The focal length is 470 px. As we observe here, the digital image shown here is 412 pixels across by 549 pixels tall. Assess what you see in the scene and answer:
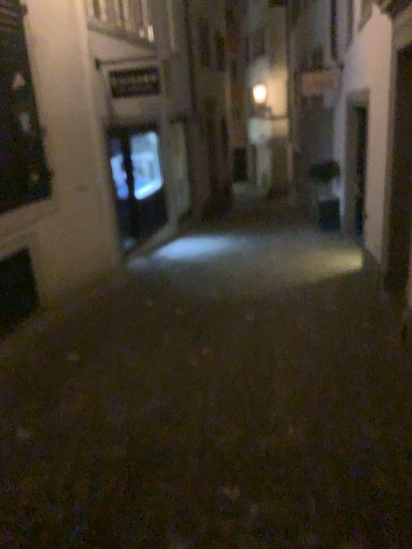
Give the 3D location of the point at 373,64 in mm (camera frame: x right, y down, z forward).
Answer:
(1591, -1931, 4453)

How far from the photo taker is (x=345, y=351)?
3.76 meters

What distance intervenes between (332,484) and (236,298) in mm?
2861

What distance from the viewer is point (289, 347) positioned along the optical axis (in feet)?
12.9

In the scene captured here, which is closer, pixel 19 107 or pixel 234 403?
pixel 234 403

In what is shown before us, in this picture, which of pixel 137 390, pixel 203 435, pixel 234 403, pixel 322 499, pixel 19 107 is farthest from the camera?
pixel 19 107

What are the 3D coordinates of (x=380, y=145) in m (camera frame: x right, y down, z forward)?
(1.69, -1.19, 4.57)

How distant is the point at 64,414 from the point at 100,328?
1.45m

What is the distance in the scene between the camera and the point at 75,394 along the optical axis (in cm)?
328

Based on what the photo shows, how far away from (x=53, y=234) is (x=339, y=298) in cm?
302

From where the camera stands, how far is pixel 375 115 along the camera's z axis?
4.55m

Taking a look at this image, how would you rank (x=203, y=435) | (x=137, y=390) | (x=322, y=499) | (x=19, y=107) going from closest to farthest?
(x=322, y=499) → (x=203, y=435) → (x=137, y=390) → (x=19, y=107)

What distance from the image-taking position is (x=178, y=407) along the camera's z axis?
3.08m

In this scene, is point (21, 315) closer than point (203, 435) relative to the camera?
No

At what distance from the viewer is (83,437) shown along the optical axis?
109 inches

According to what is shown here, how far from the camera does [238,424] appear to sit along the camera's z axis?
2830 mm

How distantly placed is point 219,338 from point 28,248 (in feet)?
6.71

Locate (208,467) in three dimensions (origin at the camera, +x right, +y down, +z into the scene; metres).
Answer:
(0.02, 1.01, 2.40)

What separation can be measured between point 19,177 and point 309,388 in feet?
10.3

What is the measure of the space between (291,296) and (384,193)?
4.47 feet

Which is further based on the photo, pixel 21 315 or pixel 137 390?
pixel 21 315

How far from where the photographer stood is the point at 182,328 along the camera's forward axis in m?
4.40

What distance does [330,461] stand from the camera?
7.88 ft
